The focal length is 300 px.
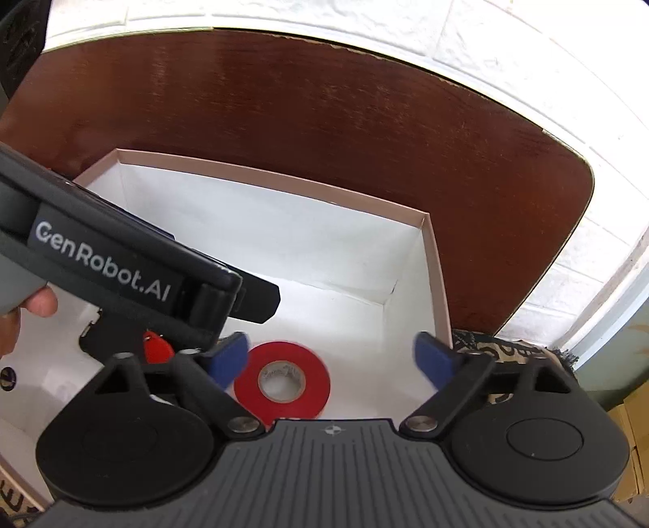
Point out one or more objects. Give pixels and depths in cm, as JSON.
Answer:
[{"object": "box", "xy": [283, 178], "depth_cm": 23.3}, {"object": "patterned cloth", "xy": [499, 349], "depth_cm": 30.8}, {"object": "red tag", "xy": [156, 349], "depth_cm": 20.3}]

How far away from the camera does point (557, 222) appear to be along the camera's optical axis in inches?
8.99

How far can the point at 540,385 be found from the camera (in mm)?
71

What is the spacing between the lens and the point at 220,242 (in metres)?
0.283

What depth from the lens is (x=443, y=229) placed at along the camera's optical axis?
0.253 meters

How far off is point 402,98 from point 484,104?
0.063 metres

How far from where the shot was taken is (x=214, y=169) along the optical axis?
23.2 cm

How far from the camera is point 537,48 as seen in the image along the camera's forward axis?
0.170 meters

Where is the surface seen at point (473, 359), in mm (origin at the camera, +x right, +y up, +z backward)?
(46, -31, -88)

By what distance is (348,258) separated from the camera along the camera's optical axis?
0.905ft

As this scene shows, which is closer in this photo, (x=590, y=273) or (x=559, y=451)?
(x=559, y=451)

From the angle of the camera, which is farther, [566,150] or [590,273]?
[590,273]

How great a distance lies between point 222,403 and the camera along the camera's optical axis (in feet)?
0.209

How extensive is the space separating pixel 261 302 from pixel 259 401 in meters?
0.118

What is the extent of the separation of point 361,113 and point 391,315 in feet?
0.584

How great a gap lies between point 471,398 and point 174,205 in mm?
282

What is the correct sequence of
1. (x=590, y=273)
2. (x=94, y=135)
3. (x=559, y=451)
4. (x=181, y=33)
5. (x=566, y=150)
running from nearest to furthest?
(x=559, y=451)
(x=181, y=33)
(x=566, y=150)
(x=94, y=135)
(x=590, y=273)

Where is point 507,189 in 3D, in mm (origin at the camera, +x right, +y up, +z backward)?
(147, 64, -221)
